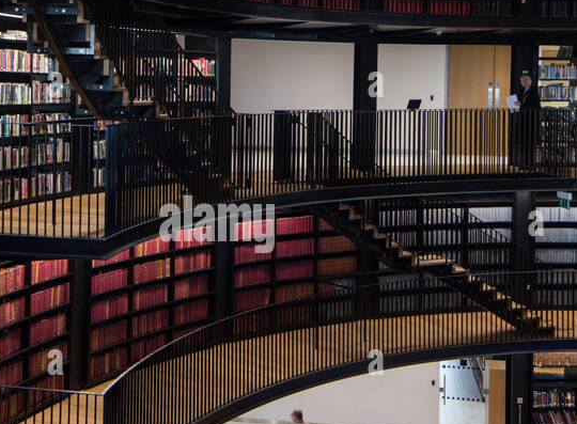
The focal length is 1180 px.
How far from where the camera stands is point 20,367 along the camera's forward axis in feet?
35.8

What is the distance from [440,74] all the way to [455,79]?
0.25m

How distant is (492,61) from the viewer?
1679 centimetres

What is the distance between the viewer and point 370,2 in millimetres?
14075

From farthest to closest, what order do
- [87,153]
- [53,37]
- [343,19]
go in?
[343,19] → [87,153] → [53,37]

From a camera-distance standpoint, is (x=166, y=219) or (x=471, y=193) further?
(x=471, y=193)

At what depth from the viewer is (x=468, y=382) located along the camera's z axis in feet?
60.2

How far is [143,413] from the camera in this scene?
890 centimetres

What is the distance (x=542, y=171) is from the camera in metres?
14.4

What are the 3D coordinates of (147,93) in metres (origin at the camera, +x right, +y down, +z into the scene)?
(-1.14, -0.96, 9.57)

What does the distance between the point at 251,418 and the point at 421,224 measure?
12.6ft

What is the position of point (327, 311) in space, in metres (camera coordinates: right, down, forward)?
(0.49, 1.27, 15.09)

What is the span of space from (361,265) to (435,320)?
184 cm

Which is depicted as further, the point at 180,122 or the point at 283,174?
the point at 283,174

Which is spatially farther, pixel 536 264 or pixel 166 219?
pixel 536 264

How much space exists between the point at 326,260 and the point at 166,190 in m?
5.98

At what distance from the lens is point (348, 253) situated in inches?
622

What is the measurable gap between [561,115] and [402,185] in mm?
2488

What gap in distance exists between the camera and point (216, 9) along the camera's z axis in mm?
11882

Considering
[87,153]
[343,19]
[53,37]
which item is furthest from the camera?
[343,19]

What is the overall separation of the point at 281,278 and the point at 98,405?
5546 millimetres

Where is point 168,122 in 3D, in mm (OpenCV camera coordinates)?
(-987, -733, 9706)

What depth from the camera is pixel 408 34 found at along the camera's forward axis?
1536cm
